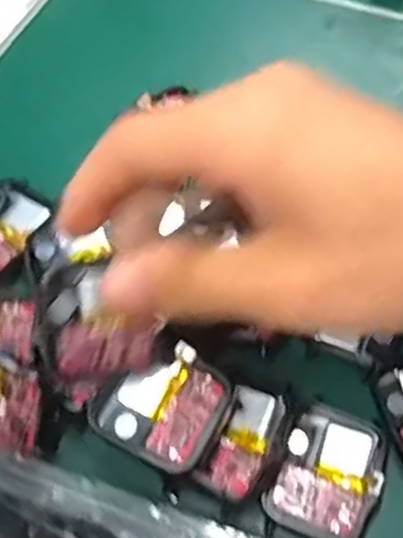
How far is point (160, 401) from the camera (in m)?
0.23
